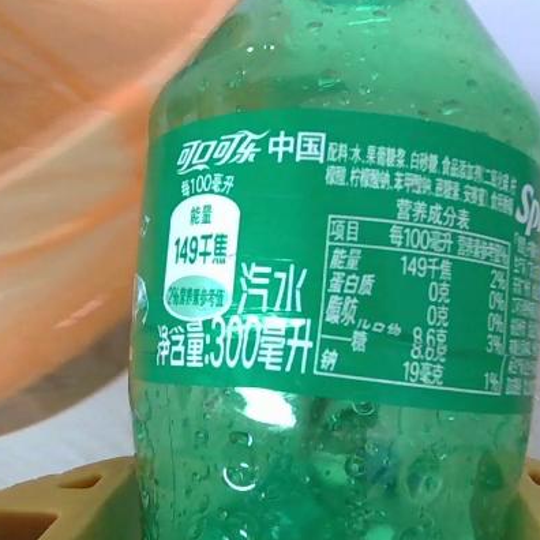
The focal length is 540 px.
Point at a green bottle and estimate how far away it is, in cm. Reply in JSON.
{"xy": [341, 274], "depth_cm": 5.9}
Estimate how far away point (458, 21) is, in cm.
6.8
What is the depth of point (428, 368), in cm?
6.0
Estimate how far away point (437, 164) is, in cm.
6.0
